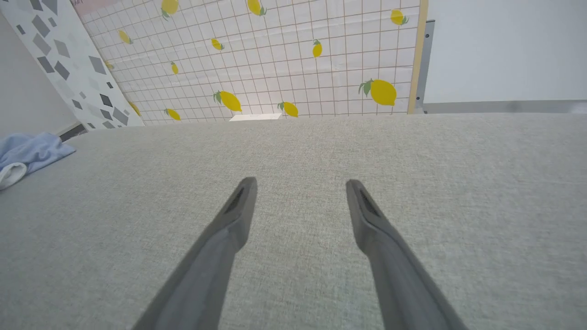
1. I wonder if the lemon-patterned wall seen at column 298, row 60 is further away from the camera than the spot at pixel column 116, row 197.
Yes
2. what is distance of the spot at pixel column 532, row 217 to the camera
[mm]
About 144 mm.
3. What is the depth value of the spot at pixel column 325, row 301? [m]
It's about 0.125 m away.
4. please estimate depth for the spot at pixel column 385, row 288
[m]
I'd estimate 0.065 m.
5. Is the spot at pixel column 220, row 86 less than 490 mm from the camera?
No
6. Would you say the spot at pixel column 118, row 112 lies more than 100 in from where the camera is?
No
